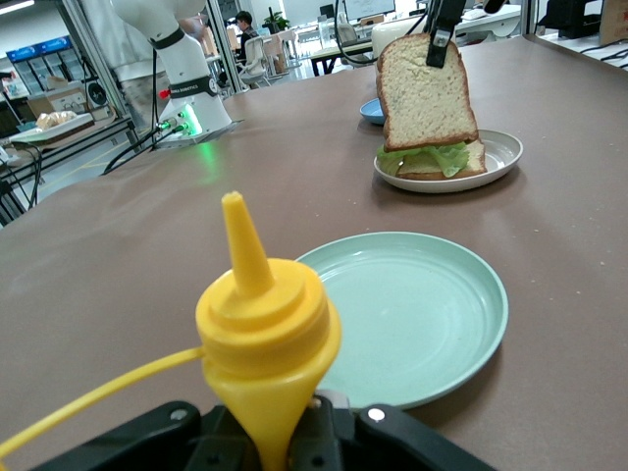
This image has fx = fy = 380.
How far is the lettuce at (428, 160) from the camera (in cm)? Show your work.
True size ≈ 12.2 cm
Edge pixels: (379, 163), (467, 159)
Size in pixels = √((467 - 379)² + (163 - 159)²) = 88 px
Distance from the camera = focal length · true size / size in pixels = 380 · 12.2 / 88 = 52.7 cm
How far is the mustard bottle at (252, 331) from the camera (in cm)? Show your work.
True size ≈ 3.8 cm
Edge pixels: (196, 318), (336, 351)
Size in pixels = √((336 - 196)² + (351 - 318)²) = 144 px
Distance from the camera = focal length · true size / size in pixels = 380 · 3.8 / 144 = 10.0 cm
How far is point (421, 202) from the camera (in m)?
0.479
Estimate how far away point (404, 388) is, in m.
0.247
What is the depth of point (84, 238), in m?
0.603
